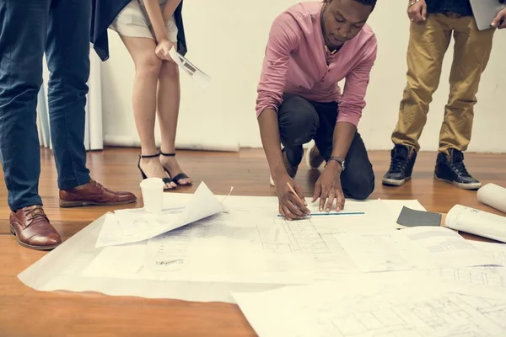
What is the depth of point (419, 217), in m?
1.335
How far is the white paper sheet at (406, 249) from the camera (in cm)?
113.1
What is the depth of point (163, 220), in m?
1.256
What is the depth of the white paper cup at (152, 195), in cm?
132.1
